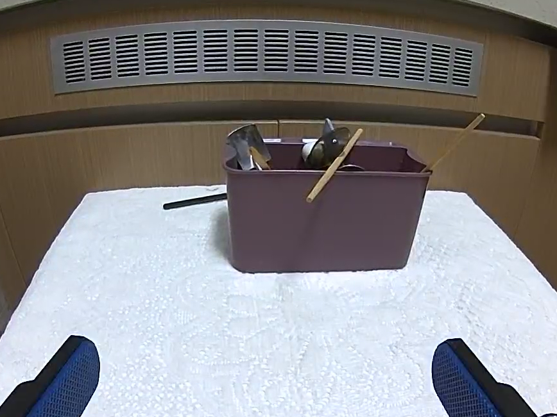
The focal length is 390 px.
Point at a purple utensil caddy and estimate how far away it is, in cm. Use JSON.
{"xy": [325, 213], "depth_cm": 34.0}
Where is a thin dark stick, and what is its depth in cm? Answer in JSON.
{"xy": [195, 202], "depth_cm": 49.0}
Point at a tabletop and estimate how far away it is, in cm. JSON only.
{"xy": [264, 366], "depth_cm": 27.1}
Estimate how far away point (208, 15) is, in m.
0.427
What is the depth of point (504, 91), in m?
0.485
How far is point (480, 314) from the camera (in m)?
0.311
